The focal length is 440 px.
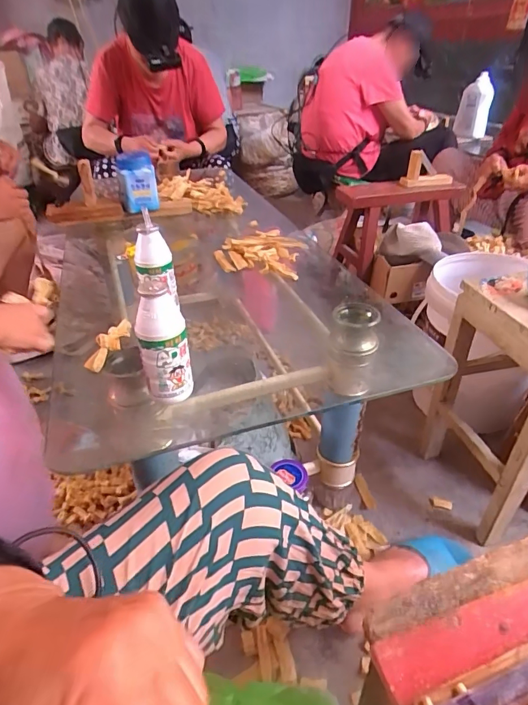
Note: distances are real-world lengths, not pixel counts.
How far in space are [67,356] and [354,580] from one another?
1000 mm

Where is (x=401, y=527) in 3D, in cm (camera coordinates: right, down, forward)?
(27.0, 34.4, 85.7)

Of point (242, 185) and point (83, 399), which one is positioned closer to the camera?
point (83, 399)

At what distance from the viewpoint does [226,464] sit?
1.507 ft

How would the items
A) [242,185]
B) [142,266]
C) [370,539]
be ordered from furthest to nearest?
[242,185] > [370,539] > [142,266]

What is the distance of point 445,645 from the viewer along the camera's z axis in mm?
309

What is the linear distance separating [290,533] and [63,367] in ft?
3.205

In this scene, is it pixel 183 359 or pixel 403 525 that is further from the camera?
pixel 403 525

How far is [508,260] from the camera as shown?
1.028 meters

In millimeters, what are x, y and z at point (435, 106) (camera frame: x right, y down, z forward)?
(881, -1261, 2238)

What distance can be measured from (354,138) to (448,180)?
1.767ft

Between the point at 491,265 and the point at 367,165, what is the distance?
901mm

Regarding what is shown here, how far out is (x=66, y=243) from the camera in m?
1.505

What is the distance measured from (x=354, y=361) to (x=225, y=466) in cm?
29.1

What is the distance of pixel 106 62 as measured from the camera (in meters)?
1.326

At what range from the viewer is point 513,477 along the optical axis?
2.326ft

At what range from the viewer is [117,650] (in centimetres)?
17.4

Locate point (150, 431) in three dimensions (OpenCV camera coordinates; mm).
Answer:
(-121, 85, 465)

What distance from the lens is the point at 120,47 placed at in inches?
54.15

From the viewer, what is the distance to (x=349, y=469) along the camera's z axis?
821 millimetres

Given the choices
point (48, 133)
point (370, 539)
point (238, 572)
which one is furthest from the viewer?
point (48, 133)

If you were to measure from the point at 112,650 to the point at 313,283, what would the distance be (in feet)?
4.824

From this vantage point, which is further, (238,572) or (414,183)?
(414,183)
